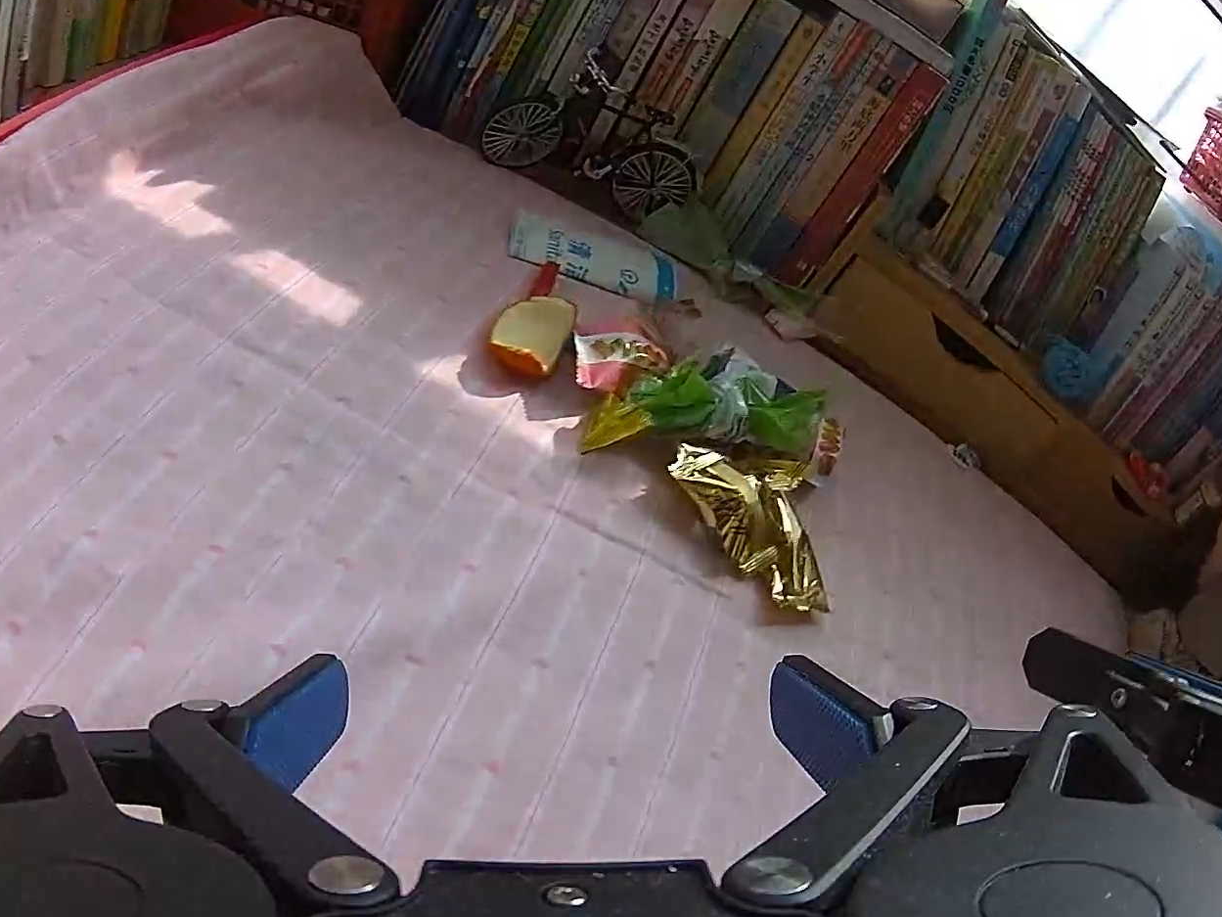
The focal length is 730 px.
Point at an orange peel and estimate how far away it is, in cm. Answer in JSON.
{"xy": [531, 338], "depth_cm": 38.9}
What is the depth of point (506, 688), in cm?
28.1
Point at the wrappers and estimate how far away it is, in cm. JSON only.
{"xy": [677, 398], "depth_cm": 36.9}
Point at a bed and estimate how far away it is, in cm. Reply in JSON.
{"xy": [179, 419], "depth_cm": 28.6}
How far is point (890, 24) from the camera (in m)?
0.399
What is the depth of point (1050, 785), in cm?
6.8
